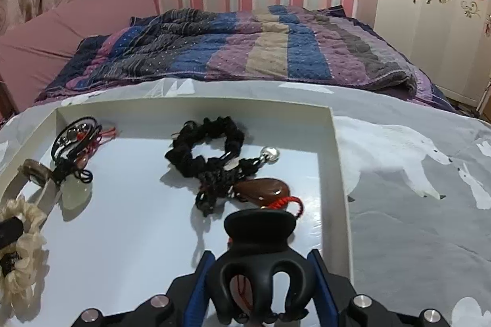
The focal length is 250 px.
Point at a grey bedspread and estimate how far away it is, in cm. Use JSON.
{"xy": [453, 228], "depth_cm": 16.0}
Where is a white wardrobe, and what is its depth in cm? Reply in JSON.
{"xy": [434, 26], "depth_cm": 140.9}
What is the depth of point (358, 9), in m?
1.87
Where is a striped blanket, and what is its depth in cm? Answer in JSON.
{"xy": [279, 43], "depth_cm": 107.4}
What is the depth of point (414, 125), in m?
0.25
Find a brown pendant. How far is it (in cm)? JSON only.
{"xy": [259, 191], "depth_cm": 16.9}
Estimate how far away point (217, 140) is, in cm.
21.8
